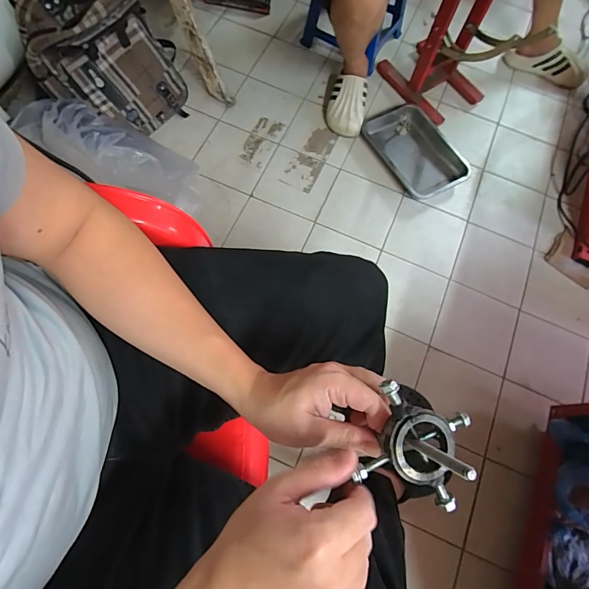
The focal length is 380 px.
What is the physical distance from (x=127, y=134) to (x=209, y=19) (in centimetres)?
61.2

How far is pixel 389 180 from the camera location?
1080 mm

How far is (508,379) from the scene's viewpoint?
910 millimetres

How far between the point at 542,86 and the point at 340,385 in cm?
138.4

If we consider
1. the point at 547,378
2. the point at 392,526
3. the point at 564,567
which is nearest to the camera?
the point at 392,526

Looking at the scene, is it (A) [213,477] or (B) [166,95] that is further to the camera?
(B) [166,95]

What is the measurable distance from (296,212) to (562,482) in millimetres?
840

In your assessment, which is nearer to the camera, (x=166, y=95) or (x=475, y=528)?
(x=475, y=528)

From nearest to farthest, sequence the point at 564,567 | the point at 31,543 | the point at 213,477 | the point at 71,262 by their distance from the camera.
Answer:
1. the point at 31,543
2. the point at 71,262
3. the point at 213,477
4. the point at 564,567

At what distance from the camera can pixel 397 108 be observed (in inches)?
43.99

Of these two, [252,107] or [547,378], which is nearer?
[547,378]

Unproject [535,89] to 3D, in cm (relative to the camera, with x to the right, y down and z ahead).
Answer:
(76.5, -65.1, 119.2)

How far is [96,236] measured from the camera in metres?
0.310

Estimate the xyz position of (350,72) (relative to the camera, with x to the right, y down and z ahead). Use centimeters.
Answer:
(15.4, -61.8, 104.3)

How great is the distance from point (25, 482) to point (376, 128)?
1.147 meters

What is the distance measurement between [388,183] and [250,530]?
100.7 cm

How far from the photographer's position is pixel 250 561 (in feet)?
0.704

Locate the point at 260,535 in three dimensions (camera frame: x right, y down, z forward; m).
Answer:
(-0.020, 0.141, 0.220)

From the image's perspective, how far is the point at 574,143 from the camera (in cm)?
113.1

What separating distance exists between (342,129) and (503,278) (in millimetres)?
608

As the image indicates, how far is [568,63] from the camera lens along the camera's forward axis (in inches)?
44.82

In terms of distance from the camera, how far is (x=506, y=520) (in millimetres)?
803

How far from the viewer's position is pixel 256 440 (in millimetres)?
500
